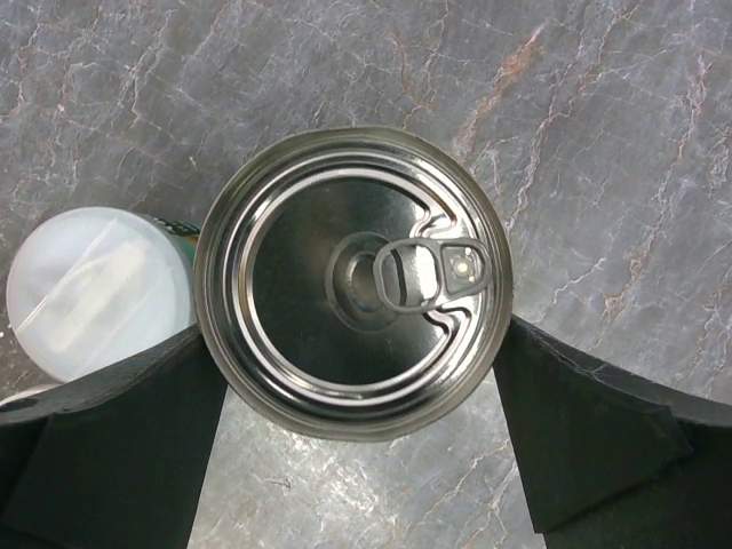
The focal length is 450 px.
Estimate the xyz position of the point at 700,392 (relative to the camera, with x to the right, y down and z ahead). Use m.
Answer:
(0.176, 0.062, 0.232)

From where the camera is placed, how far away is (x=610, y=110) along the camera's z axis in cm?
22.3

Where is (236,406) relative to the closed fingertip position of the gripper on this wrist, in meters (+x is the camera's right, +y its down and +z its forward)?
(-0.066, 0.052, 0.084)

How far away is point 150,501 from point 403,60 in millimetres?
212

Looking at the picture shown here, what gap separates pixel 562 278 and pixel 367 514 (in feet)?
0.528

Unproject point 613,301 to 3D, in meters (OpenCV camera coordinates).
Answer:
(0.128, 0.013, 0.229)

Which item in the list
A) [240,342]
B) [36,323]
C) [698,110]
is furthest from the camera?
[698,110]

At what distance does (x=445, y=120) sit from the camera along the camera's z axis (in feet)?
0.735

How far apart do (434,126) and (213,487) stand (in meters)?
0.221

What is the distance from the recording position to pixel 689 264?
22.8 centimetres

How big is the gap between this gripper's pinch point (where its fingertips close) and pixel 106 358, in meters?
0.095

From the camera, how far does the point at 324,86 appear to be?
0.223 m

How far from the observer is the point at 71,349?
0.531 ft

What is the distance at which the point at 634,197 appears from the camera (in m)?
0.226

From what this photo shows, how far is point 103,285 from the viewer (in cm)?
16.1

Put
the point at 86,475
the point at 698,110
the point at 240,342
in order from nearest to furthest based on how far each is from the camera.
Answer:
the point at 86,475
the point at 240,342
the point at 698,110

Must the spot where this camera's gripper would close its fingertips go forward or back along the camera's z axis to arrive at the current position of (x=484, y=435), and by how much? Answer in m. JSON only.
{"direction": "forward", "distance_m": 0.085}

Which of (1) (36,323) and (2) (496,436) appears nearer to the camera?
(1) (36,323)

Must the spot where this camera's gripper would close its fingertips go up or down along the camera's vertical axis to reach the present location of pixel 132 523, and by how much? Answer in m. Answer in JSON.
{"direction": "down", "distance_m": 0.031}

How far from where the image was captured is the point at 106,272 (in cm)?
16.0

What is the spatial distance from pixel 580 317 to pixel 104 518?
220 mm

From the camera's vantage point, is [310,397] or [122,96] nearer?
[310,397]

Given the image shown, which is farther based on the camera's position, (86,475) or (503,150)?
(503,150)

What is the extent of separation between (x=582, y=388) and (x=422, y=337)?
44mm

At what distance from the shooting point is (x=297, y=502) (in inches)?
9.33

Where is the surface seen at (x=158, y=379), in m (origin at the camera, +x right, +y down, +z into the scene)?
(-0.044, 0.022, 0.095)

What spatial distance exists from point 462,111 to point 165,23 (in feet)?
0.510
